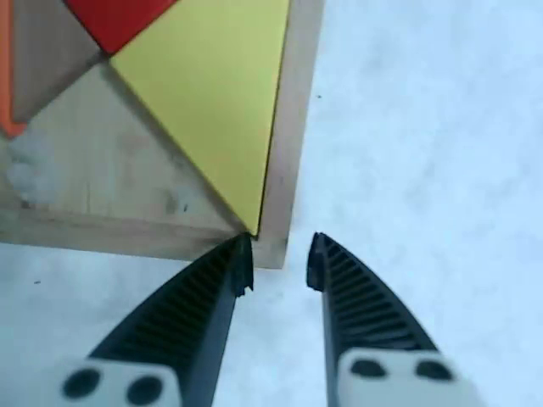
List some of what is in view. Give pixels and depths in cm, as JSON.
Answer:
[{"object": "tray", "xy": [293, 153], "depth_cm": 11.7}]

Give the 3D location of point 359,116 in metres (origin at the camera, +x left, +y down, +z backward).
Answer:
(-0.025, -0.028, -0.122)

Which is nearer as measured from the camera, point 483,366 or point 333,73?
point 333,73

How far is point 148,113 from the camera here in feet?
0.385

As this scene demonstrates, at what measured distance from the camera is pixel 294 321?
0.138 m

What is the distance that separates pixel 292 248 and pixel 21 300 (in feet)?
0.320

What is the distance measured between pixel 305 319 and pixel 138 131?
0.085 metres

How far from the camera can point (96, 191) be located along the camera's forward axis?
12.4 centimetres

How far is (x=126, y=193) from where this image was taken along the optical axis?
124mm

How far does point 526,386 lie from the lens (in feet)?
0.480

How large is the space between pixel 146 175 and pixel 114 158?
0.011m

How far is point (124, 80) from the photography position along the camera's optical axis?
11.3 cm

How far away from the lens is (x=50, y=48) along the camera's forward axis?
0.109 metres

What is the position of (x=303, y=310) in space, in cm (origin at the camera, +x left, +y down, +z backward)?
(-0.8, 3.8, -13.7)

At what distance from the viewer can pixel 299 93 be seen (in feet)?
0.371

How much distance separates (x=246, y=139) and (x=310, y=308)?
64 mm
